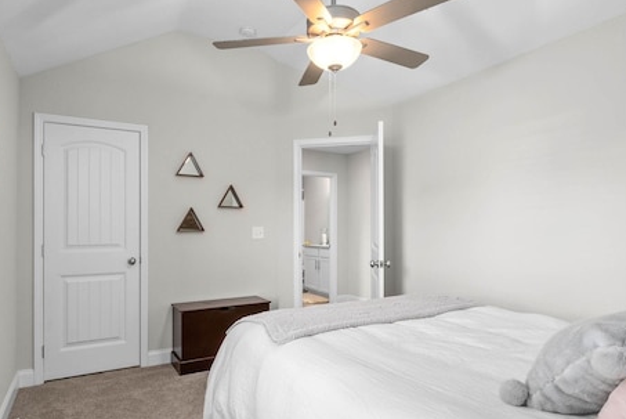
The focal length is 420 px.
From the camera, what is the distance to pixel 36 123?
10.2 ft

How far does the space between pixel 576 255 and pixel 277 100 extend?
2.81 meters

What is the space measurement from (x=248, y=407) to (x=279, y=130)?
293 cm

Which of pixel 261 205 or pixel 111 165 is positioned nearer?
pixel 111 165

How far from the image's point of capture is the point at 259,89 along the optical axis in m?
4.07

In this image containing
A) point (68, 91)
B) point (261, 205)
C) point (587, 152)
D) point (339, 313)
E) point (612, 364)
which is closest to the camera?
point (612, 364)

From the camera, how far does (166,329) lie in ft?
11.7

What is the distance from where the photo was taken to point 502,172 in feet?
10.2

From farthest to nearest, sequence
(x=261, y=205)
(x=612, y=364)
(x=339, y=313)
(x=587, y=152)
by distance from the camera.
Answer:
(x=261, y=205) > (x=587, y=152) > (x=339, y=313) > (x=612, y=364)

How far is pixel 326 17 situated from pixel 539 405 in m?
1.65

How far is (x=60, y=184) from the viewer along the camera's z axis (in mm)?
3215

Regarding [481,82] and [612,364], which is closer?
[612,364]

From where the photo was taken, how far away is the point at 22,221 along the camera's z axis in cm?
306

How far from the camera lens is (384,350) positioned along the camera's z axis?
168 cm

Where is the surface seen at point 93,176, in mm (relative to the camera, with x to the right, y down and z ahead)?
(-1788, -267, 3342)

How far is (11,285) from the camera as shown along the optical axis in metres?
2.78

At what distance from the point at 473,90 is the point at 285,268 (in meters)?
2.28

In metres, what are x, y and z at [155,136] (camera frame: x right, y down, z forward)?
(-1.37, -0.63, 3.59)

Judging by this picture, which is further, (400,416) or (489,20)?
(489,20)

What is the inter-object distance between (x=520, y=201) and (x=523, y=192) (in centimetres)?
6

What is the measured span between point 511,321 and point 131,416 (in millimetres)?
2295

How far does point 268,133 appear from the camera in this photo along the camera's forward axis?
4.11 m

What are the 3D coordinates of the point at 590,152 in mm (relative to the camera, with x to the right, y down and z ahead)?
(1639, -332, 2588)
